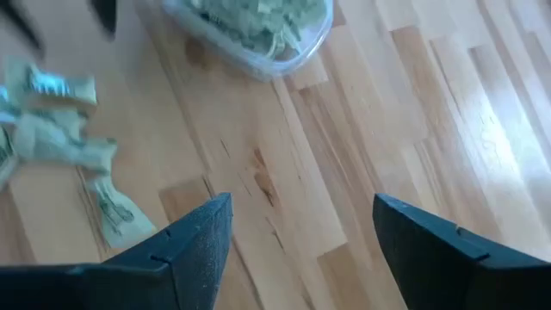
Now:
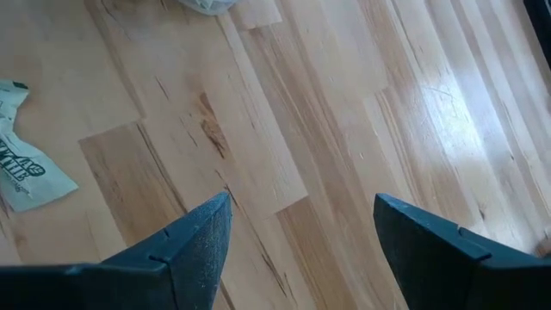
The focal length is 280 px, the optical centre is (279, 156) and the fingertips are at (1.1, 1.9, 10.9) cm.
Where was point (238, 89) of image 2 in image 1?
[288, 144]
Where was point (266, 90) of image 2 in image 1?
[312, 145]
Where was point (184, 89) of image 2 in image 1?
[242, 145]
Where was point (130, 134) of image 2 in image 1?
[197, 186]
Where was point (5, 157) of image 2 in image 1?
[106, 205]
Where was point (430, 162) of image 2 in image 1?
[469, 208]
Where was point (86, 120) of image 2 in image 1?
[163, 173]
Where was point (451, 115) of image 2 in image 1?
[494, 163]
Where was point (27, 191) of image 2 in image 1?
[122, 234]
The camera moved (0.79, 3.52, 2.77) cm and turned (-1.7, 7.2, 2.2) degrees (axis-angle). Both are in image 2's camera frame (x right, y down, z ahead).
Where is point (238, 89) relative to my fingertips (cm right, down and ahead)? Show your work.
Match in image 1: (288, 144)
Lens distortion: small
With the camera's turn undone = (288, 144) rotated by (1.7, -7.2, -2.2) degrees = (252, 136)
Disparity in y = 136 - 89 = 47 px
Pixels from centre = 136 - 156 = -20 px
Depth = (focal length * move down - pixels from centre * move ahead) / disparity = (280 * 3.52 - (-20) * 2.77) / 47 = (985.6 - (-55.4)) / 47 = 1041 / 47 = 22.1 cm
Right of the camera = (x - centre x) * depth / focal length = (238 - 279) * 22.1 / 280 = -3.2 cm
Down from the camera = (y - centre y) * depth / focal length = (89 - 156) * 22.1 / 280 = -5.3 cm
From the fingertips = (right, down, depth) - fingertips = (-3.2, -5.3, 22.1) - (1.1, 1.9, 10.9) = (-4.3, -7.2, 11.2) cm
Between the fingers? no
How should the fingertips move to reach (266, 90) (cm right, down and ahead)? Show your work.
Match in image 1: (312, 145)
Lens distortion: small
With the camera's turn undone = (312, 145) rotated by (1.7, -7.2, -2.2) degrees = (276, 136)
Disparity in y = 136 - 90 = 46 px
Pixels from centre = 136 - 156 = -20 px
Depth = (focal length * move down - pixels from centre * move ahead) / disparity = (280 * 3.52 - (-20) * 2.77) / 46 = (985.6 - (-55.4)) / 46 = 1041 / 46 = 22.6 cm
Right of the camera = (x - centre x) * depth / focal length = (266 - 279) * 22.6 / 280 = -1.0 cm
Down from the camera = (y - centre y) * depth / focal length = (90 - 156) * 22.6 / 280 = -5.3 cm
From the fingertips = (right, down, depth) - fingertips = (-1.0, -5.3, 22.6) - (1.1, 1.9, 10.9) = (-2.1, -7.2, 11.7) cm
Between the fingers? no
